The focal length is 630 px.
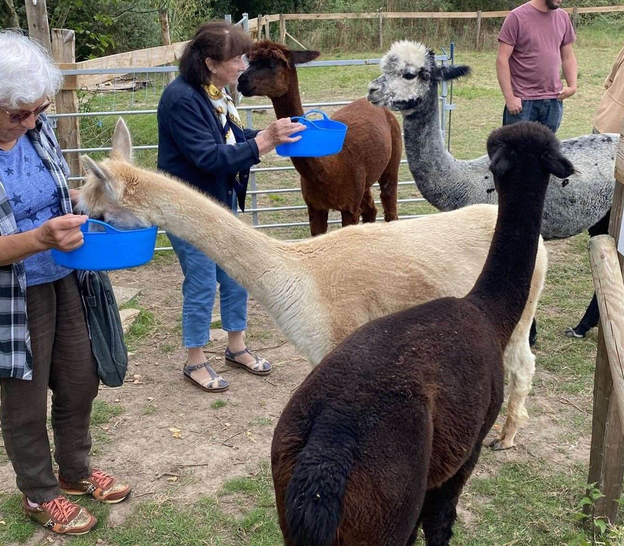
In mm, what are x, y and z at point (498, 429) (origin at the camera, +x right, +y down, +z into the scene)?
(1074, 904, 3666)

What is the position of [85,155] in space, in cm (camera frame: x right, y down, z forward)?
(-86, -44, 233)

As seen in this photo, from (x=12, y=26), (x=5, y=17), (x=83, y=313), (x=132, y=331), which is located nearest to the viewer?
(x=83, y=313)

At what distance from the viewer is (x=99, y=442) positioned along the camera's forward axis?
3.52 meters

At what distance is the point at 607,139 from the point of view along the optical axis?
4561 mm

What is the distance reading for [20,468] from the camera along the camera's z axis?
8.91ft

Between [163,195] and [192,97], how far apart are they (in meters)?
0.77

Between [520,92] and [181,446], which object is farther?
[520,92]

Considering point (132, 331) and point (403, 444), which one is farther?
point (132, 331)

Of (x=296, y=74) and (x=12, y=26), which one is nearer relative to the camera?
(x=296, y=74)

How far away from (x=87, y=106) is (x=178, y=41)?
1147 cm

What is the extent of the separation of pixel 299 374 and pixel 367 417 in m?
2.57

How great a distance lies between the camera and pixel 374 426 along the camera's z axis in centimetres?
174

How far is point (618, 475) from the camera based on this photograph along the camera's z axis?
2613mm

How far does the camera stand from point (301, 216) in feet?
24.0

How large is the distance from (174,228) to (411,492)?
5.20 feet

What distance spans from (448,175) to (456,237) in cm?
161

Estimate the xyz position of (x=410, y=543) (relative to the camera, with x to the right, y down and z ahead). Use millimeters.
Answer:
(402, 1101, 2574)

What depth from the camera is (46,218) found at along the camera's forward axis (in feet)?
8.07

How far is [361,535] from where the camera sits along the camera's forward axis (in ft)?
5.53

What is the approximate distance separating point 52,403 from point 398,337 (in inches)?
68.4

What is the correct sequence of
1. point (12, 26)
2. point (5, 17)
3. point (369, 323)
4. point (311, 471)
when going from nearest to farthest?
point (311, 471) → point (369, 323) → point (12, 26) → point (5, 17)

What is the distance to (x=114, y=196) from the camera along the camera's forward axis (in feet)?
8.37
